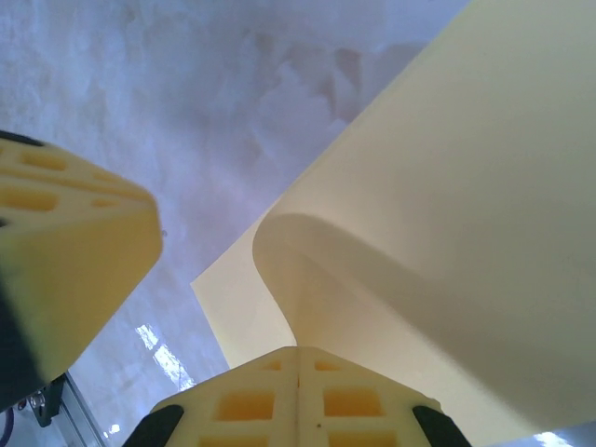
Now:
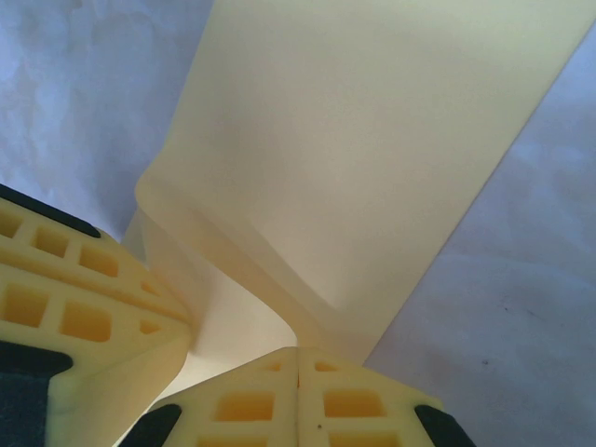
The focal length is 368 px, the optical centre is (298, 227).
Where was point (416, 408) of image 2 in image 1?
on the gripper
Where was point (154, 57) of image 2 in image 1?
[194, 43]
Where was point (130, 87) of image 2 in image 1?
[178, 72]
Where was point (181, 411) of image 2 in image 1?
on the gripper
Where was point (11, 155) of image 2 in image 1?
[91, 153]
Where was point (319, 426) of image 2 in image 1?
on the gripper
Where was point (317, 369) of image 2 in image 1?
on the gripper
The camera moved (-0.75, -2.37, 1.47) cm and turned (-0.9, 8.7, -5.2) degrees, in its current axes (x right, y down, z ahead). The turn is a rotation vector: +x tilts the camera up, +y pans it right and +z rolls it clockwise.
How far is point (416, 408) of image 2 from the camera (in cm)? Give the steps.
Same point in image 1: it moves with the camera, so can't triangulate
Estimated depth ≈ 6.2 cm
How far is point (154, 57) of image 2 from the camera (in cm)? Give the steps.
Same point in image 1: (194, 43)
Lens distortion: small
Without the rotation = (194, 43) rotated by (0.9, -8.7, 5.2) degrees = (148, 14)
Parallax in y = 14 - 57 = -43 px
Pixels from centre = 14 - 227 = -213 px
Depth = (focal length × move down - pixels from centre × move ahead) / parallax = (368 × (-2.37) - (-213) × 1.47) / (-43) = (-872.16 - (-313.11)) / (-43) = -559.05 / (-43) = 13.0 cm
